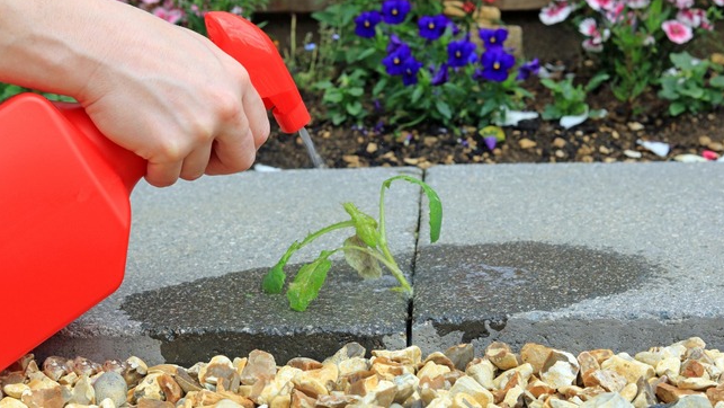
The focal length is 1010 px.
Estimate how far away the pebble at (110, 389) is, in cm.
122.9
